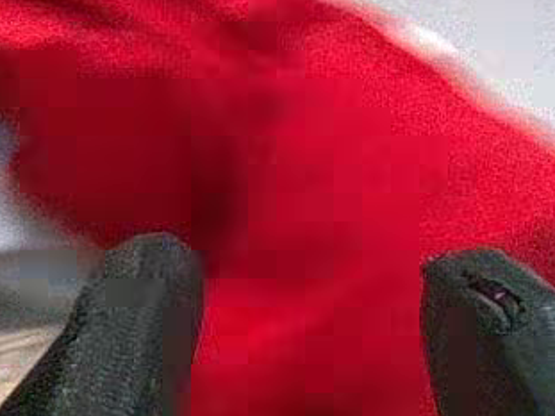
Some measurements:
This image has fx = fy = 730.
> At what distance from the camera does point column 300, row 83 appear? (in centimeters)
18.3 cm from the camera.
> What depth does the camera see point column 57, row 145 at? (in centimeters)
It's 17.4 cm away.
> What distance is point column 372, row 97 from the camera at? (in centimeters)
Close to 18.3 cm.
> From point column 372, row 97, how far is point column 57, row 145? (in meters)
Best guess: 0.078 m.
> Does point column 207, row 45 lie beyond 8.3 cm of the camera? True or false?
True
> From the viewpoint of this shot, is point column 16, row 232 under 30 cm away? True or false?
True
